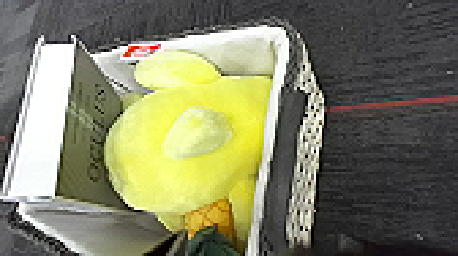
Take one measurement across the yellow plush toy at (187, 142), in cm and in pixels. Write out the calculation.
Real span: about 22.3 cm
Edges: (166, 228), (207, 64)
Apparent span = sqrt((207 - 166)^2 + (228 - 64)^2) = 169 px
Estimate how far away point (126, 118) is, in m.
0.268
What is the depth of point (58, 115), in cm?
22.1
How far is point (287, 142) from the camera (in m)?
0.194
